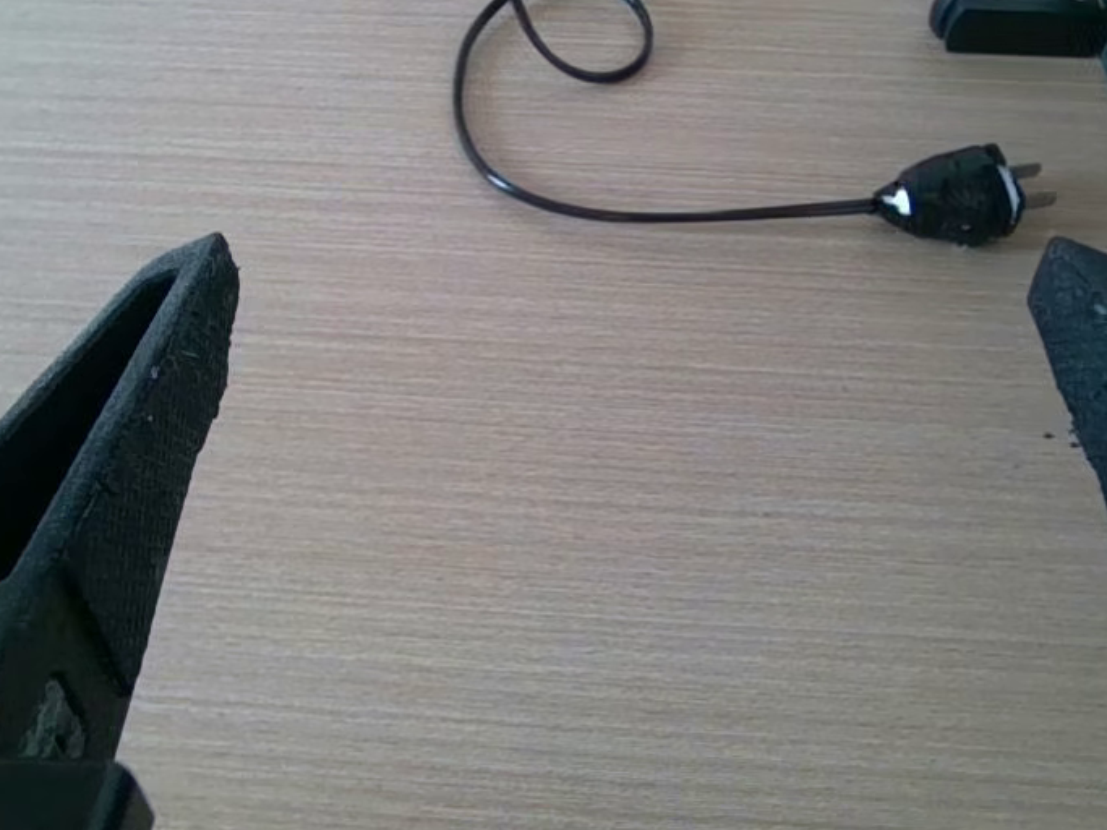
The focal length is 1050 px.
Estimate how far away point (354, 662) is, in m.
0.265
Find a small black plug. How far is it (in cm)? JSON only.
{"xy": [957, 198], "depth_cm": 33.5}
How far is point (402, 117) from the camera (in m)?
0.375
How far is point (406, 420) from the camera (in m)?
0.305
